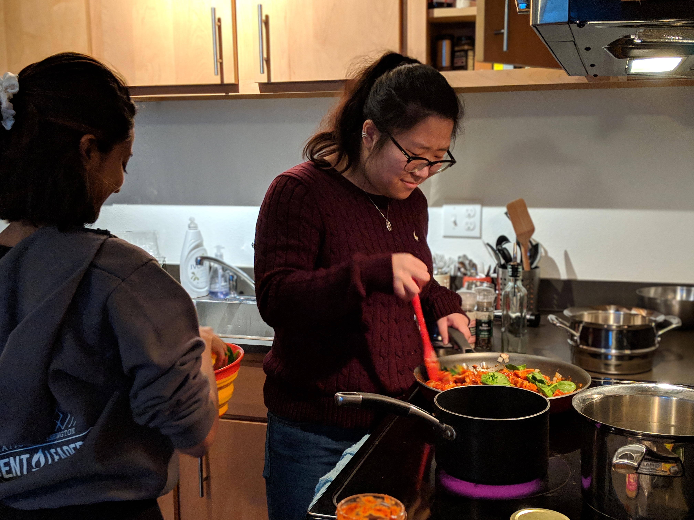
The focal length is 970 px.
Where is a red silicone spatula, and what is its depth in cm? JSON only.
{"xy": [426, 342], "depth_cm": 176.6}
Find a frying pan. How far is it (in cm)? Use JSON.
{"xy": [513, 359], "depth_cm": 181.1}
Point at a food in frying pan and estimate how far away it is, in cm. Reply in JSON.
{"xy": [504, 378], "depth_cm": 166.4}
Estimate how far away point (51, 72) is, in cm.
137.5
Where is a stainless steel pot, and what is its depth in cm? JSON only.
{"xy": [615, 337], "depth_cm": 197.8}
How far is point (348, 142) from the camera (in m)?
1.85
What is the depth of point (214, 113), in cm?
278.6
